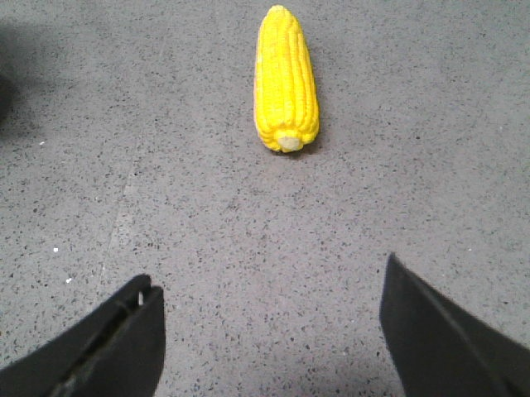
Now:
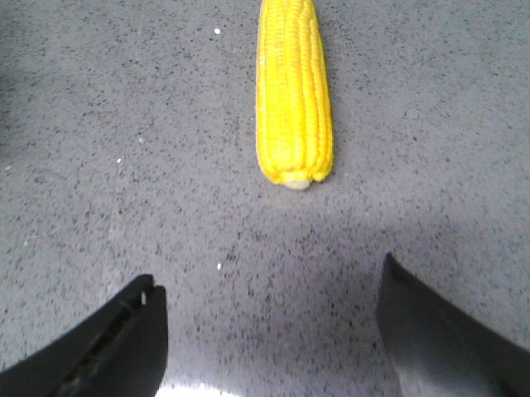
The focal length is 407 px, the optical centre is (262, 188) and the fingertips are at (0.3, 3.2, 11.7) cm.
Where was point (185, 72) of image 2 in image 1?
[196, 79]
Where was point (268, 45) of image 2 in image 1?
[264, 47]
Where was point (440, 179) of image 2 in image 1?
[412, 150]
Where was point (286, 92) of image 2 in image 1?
[278, 72]
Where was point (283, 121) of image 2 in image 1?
[276, 90]
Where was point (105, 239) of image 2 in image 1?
[121, 193]
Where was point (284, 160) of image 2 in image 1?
[277, 116]
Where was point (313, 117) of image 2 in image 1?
[301, 89]
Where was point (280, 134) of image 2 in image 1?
[273, 99]
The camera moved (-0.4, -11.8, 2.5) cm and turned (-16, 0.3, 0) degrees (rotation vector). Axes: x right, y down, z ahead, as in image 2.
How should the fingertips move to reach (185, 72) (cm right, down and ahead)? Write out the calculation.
In image 1: (196, 79)
Lens distortion: small
With the camera's turn undone = (196, 79) rotated by (16, -0.3, 0) degrees = (185, -57)
Shift in y = -57 - 72 = -129 px
Pixels from centre = -57 - 188 = -245 px
Depth = (focal length · move down - pixels from centre · move ahead) / shift = (407 · (-11.8) - (-245) · 2.5) / (-129) = (-4802.6 - (-612.5)) / (-129) = -4190.1 / (-129) = 32.5 cm
Right of the camera = (x - centre x) · depth / focal length = (185 - 262) · 32.5 / 407 = -6.1 cm
Down from the camera = (y - centre y) · depth / focal length = (72 - 188) · 32.5 / 407 = -9.3 cm
From the fingertips = (right, down, depth) - fingertips = (-6.1, -9.3, 32.5) - (0.3, 3.2, 11.7) = (-6.4, -12.5, 20.8) cm
If I closed now, would that point be between the fingertips? no
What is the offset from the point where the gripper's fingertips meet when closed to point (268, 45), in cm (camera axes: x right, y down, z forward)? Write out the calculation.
In image 1: (264, 47)
Lens distortion: small
With the camera's turn undone = (264, 47) rotated by (16, -0.3, 0) degrees = (262, -98)
Shift in y = -98 - 45 = -143 px
Pixels from centre = -98 - 188 = -286 px
Depth = (focal length · move down - pixels from centre · move ahead) / shift = (407 · (-11.8) - (-286) · 2.5) / (-143) = (-4802.6 - (-715)) / (-143) = -4087.6 / (-143) = 28.6 cm
Right of the camera = (x - centre x) · depth / focal length = (268 - 262) · 28.6 / 407 = 0.4 cm
Down from the camera = (y - centre y) · depth / focal length = (45 - 188) · 28.6 / 407 = -10.0 cm
From the fingertips = (right, down, depth) - fingertips = (0.4, -10.0, 28.6) - (0.3, 3.2, 11.7) = (0.1, -13.2, 16.9) cm
If I closed now, would that point be between the fingertips? no
